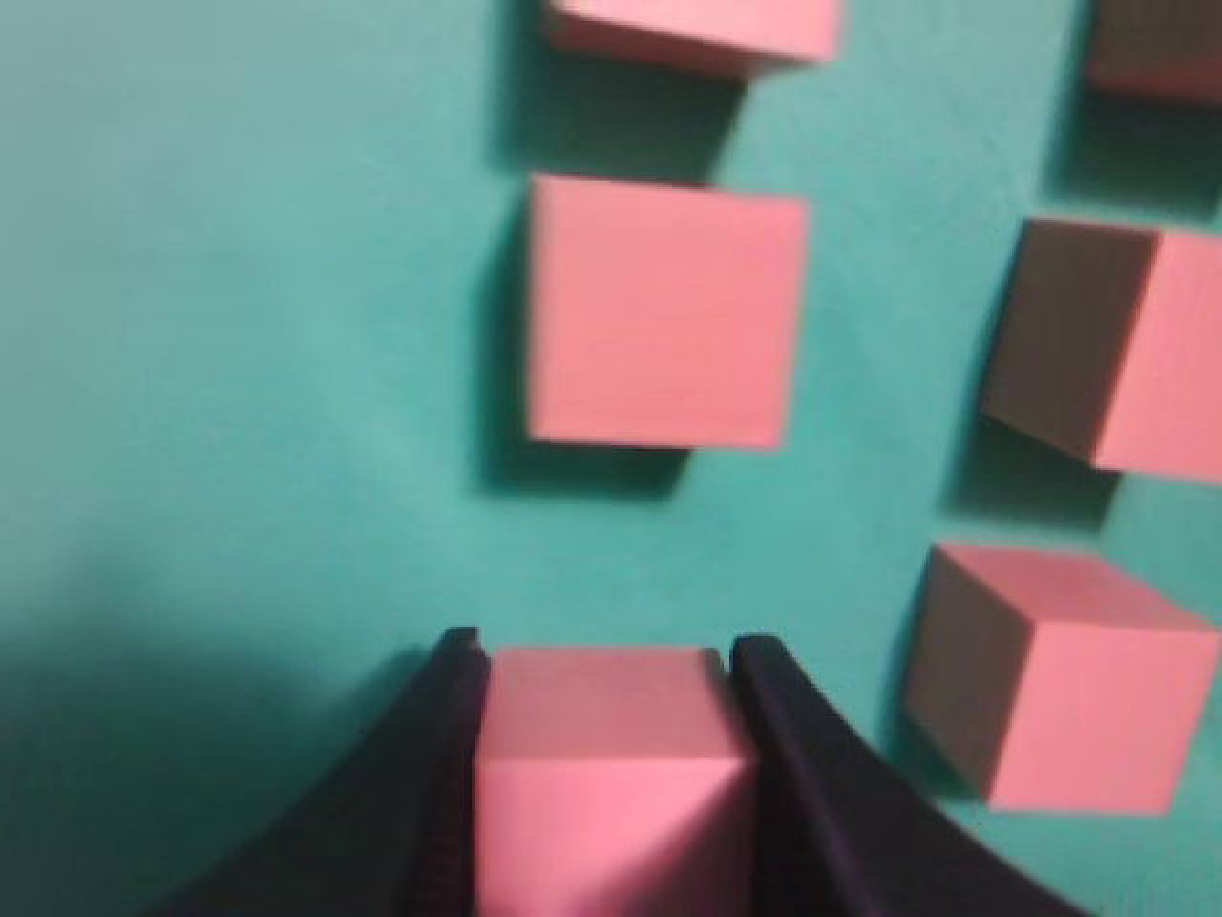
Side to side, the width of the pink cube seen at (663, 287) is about 33 mm.
